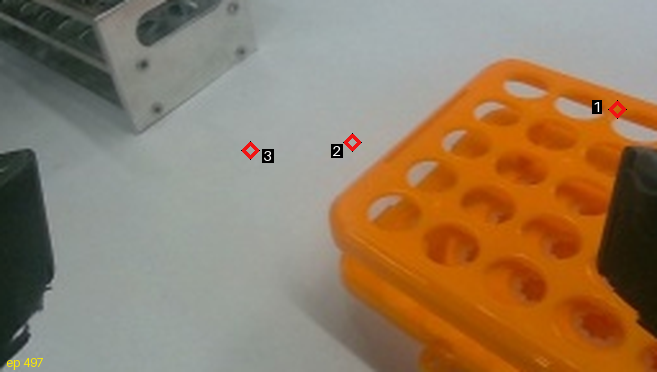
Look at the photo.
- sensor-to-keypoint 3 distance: 0.296m
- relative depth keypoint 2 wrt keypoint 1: 0.070m
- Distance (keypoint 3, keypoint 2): 0.055m
